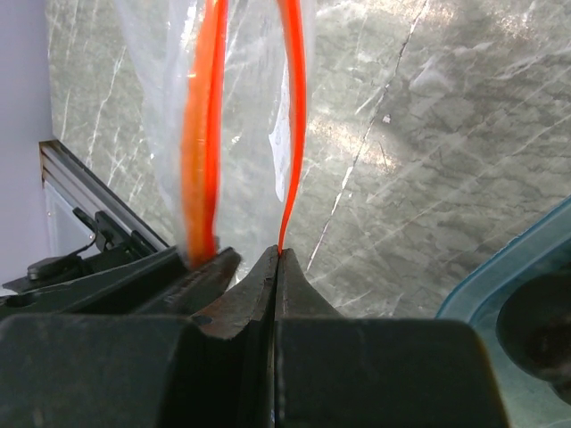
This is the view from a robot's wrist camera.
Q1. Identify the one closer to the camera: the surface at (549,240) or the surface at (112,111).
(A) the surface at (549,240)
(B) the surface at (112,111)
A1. A

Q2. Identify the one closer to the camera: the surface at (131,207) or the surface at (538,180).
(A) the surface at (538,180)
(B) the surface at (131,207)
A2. A

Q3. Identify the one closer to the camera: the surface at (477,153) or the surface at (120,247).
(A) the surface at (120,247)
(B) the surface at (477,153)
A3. B

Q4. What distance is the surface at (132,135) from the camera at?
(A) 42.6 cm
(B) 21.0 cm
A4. A

